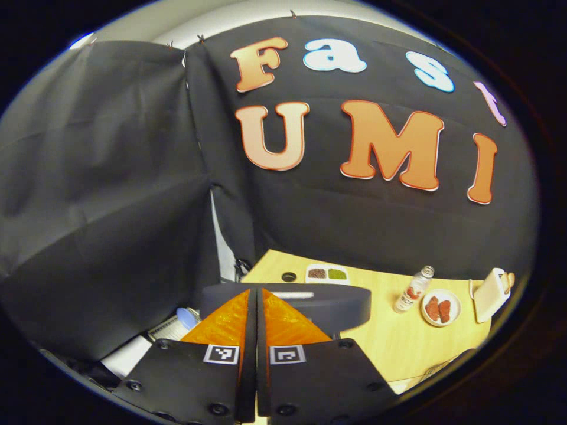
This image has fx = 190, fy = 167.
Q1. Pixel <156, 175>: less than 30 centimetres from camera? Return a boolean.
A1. False

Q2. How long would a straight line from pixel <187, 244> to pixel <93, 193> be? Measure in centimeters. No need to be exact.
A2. 57 centimetres

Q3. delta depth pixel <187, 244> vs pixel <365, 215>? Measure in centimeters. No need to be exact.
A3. Pixel <187, 244> is 21 centimetres farther back.

